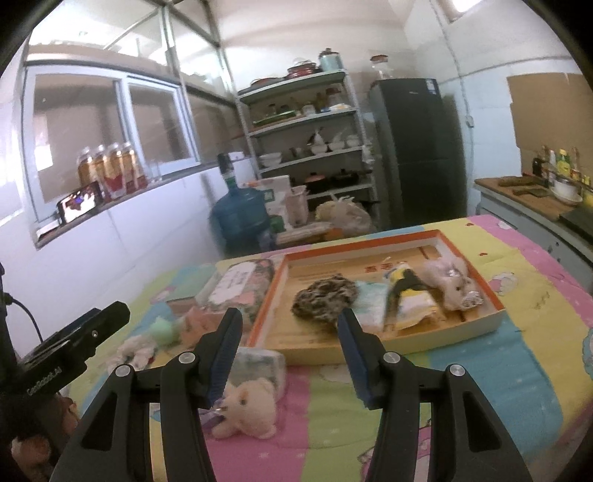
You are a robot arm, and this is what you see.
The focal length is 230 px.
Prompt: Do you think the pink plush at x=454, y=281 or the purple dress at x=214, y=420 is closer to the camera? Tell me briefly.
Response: The purple dress is the nearer one.

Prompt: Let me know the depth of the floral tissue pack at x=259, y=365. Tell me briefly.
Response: Roughly 195 millimetres from the viewpoint.

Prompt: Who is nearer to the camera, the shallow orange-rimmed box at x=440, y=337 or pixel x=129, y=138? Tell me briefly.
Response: Should be the shallow orange-rimmed box at x=440, y=337.

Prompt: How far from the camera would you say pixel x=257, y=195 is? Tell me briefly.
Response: Approximately 1067 millimetres.

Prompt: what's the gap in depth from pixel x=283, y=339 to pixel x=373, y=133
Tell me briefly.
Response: 1639 millimetres.

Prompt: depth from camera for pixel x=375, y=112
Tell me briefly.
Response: Maybe 1706 millimetres.

